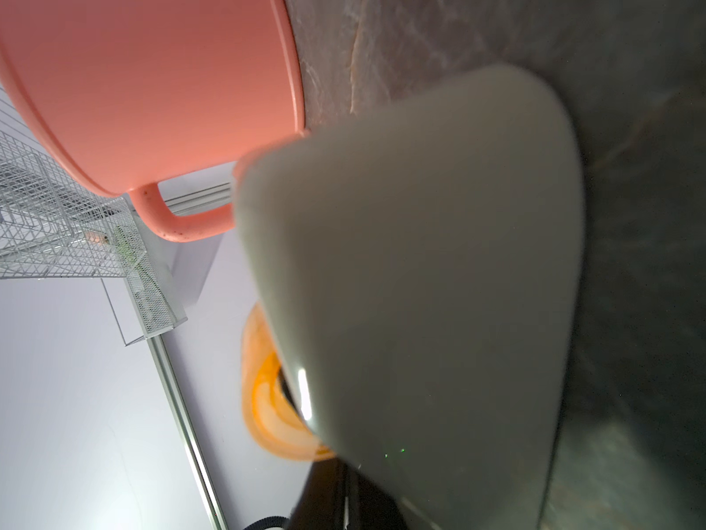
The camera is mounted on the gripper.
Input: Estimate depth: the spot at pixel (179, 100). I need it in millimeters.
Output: That's 129 mm.
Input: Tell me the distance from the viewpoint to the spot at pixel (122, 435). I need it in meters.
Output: The depth is 0.733 m.
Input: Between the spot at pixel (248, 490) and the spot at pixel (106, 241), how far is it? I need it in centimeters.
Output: I get 69.0 cm.
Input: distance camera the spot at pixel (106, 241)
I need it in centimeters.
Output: Depth: 56.3 cm.
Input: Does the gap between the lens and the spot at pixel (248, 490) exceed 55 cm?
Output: Yes
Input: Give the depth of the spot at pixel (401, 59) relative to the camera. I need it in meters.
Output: Roughly 0.073 m.
